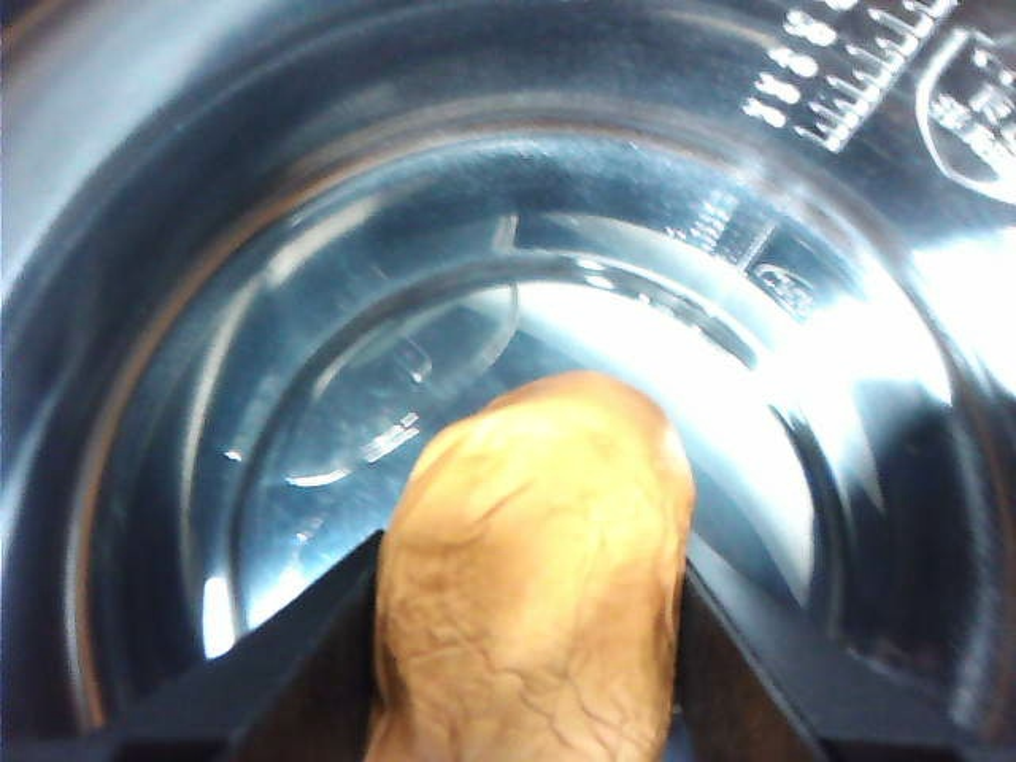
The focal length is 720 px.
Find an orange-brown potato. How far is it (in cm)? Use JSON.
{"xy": [531, 570], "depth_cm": 9.2}
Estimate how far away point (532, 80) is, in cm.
13.2
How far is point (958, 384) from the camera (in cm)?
13.0
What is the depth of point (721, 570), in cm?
10.7
